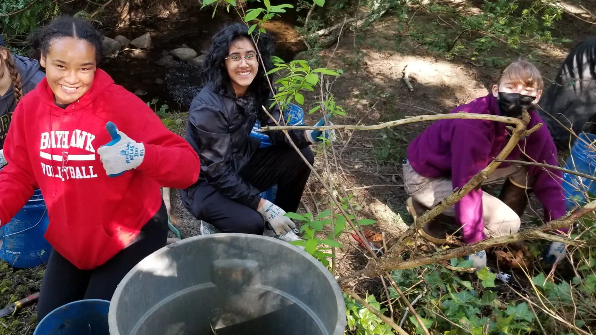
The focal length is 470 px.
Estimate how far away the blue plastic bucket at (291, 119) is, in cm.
292.4
